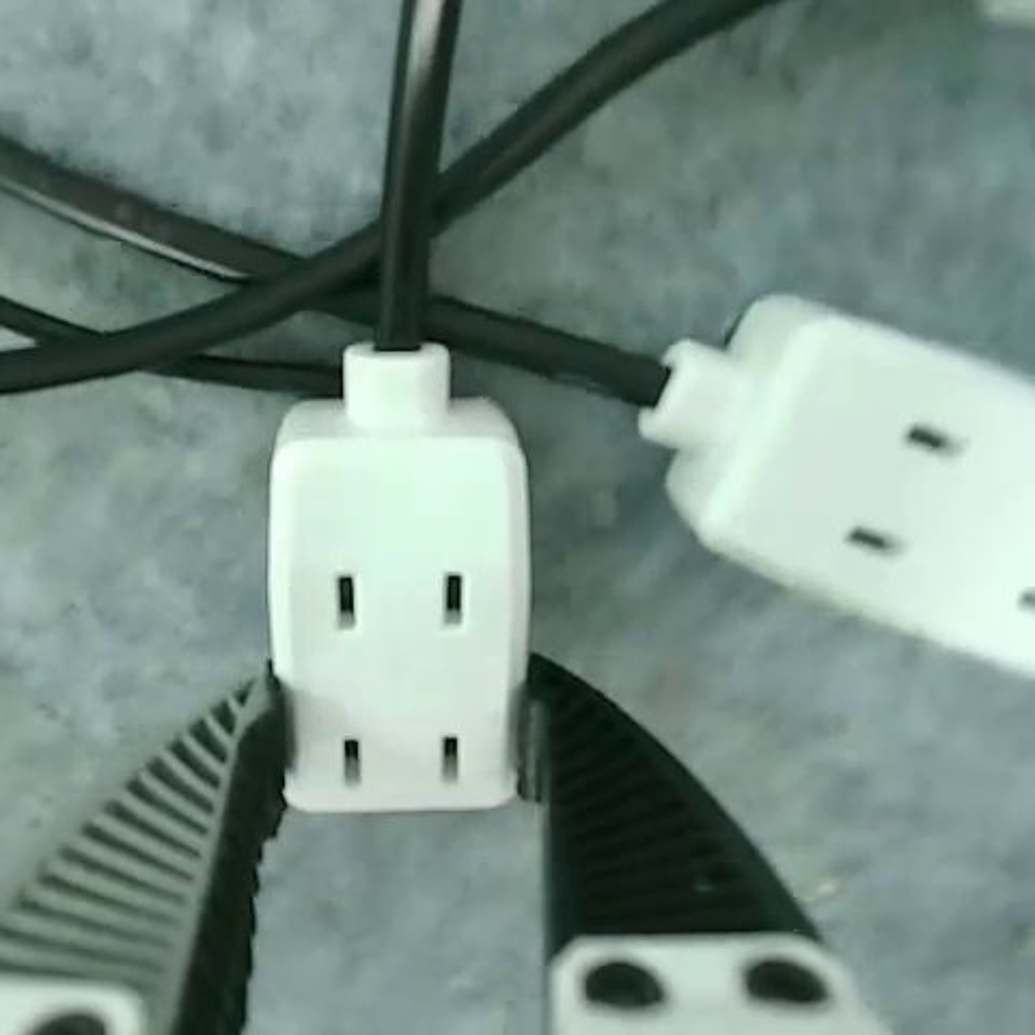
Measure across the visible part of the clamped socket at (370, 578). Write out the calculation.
Actual size ≈ 2.6 cm
Opposite edges: (268, 578), (529, 578)
Size in pixels = 529 − 268 = 261 px
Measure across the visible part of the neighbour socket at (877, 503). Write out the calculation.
Actual size ≈ 2.8 cm
Opposite edges: (839, 609), (936, 343)
Size in pixels = √((936 − 839)² + (609 − 343)²) = 283 px
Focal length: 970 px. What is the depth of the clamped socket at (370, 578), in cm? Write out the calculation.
Depth = focal length × actual size / size in pixels = 970 × 2.6 / 261 = 9.7 cm
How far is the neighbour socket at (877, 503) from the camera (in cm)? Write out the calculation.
Depth = focal length × actual size / size in pixels = 970 × 2.8 / 283 = 9.6 cm
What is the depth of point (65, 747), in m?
0.129
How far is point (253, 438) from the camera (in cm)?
11.3
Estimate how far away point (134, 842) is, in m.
0.089
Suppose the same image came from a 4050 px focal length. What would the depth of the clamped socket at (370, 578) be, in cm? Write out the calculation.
Depth = focal length × actual size / size in pixels = 4050 × 2.6 / 261 = 40.3 cm
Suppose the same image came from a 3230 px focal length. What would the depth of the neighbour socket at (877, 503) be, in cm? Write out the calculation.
Depth = focal length × actual size / size in pixels = 3230 × 2.8 / 283 = 32.0 cm
